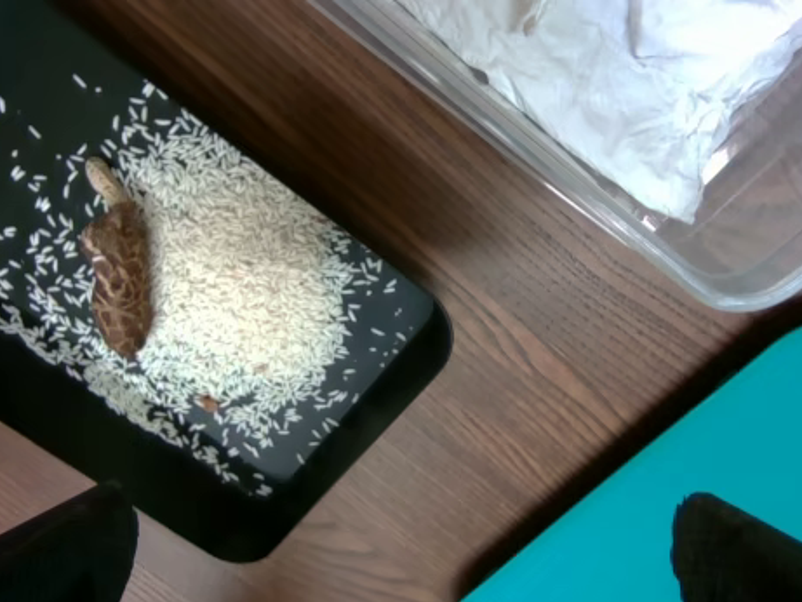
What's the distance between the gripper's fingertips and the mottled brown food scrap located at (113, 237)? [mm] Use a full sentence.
The separation between the fingertips and the mottled brown food scrap located at (113, 237) measures 213 mm.
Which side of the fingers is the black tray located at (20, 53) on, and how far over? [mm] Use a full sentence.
Laterally, the black tray lies away from the gripper tips by 170 mm left.
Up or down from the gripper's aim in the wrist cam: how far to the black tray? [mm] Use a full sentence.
The end-effector-frame vertical offset from the gripper line to the black tray comes out to 67 mm up.
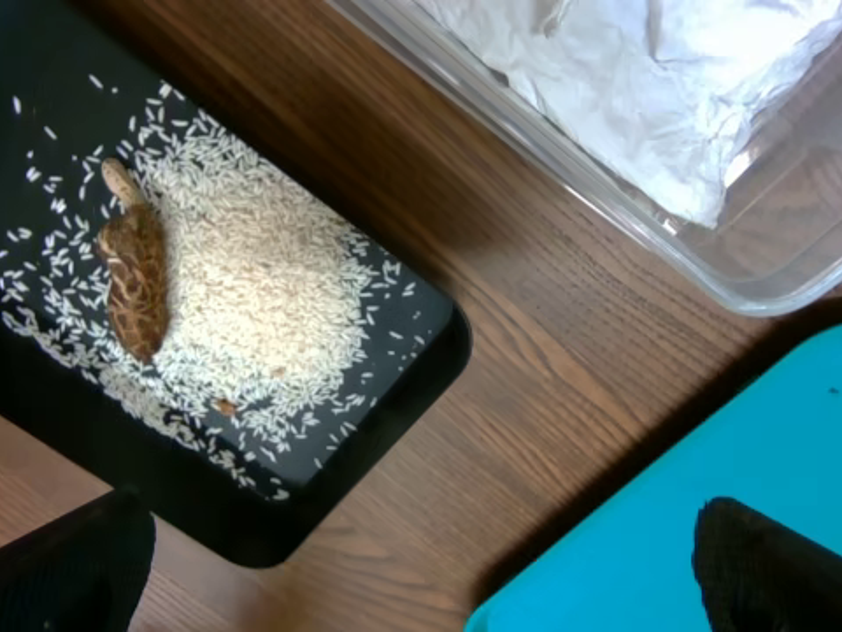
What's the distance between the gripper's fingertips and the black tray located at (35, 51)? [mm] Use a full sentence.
The separation between the fingertips and the black tray measures 271 mm.
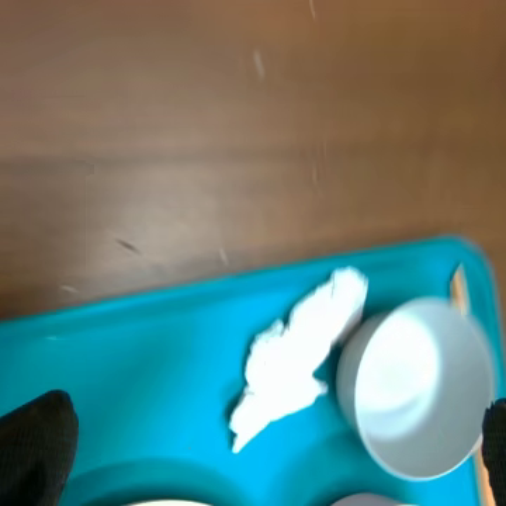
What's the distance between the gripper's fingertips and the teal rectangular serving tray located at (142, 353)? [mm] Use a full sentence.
The separation between the fingertips and the teal rectangular serving tray measures 208 mm.
